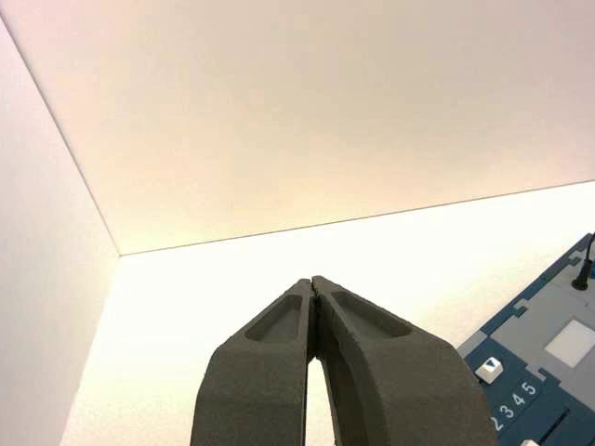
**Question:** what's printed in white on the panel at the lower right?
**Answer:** it has a row of numbers, with 2, 3, 4 and 5 easy to see.

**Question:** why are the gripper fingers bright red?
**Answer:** they aren't red, they're a dark grey or black colour.

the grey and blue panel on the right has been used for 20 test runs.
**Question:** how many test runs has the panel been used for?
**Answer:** it's been used for 20 test runs.

**Question:** Work out how far the point at x=489, y=369 is from the camera's viewpoint. Report lengths in inches.
**Answer:** Somewhere near 13.0 inches.

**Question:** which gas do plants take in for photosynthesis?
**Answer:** carbon dioxide

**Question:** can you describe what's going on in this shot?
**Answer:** a dark two-fingered gripper points into a mostly empty, brightly lit area with pale walls. part of a grey and dark blue panel with white markings pokes in at the lower right.

